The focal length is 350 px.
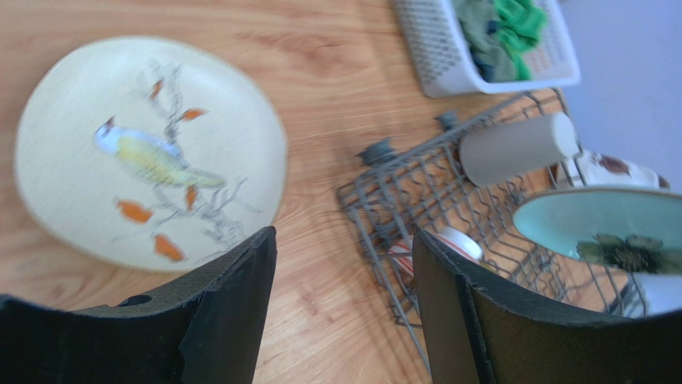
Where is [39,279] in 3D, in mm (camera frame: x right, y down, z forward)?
(-216, 59, 241)

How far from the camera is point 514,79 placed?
551 mm

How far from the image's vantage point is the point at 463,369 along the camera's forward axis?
8.4cm

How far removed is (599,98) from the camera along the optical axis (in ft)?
2.68

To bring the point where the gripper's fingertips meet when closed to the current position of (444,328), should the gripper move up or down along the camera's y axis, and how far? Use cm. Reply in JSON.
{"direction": "down", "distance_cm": 2.0}

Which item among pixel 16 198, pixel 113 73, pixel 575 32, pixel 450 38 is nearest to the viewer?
pixel 16 198

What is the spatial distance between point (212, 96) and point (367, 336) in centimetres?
29.4

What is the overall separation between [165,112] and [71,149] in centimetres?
7.7

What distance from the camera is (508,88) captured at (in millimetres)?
452

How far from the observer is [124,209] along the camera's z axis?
0.882 ft

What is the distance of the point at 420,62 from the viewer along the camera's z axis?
0.50m

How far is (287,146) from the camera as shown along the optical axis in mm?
374

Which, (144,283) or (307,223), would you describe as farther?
(307,223)

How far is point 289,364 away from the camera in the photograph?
32.5 cm

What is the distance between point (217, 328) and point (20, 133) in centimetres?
25.6

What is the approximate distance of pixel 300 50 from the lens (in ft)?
1.35

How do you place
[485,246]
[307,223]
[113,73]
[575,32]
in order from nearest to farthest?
1. [113,73]
2. [307,223]
3. [485,246]
4. [575,32]

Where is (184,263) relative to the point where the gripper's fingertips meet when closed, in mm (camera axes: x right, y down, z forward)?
(-128, 35, 126)

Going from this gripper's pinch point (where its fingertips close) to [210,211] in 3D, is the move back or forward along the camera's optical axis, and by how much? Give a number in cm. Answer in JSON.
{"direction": "forward", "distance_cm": 15.6}

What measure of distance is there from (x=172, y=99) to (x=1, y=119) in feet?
0.38

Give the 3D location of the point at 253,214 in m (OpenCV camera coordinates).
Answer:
(-0.085, 0.017, 0.320)

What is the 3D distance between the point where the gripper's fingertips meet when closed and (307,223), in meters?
0.22

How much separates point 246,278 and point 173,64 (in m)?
0.28

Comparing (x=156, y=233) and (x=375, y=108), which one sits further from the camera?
(x=375, y=108)

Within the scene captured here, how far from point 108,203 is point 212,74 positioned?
14.6 cm

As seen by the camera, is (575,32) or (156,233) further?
(575,32)

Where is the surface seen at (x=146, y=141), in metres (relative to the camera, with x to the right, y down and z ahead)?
(-0.168, -0.046, 0.290)
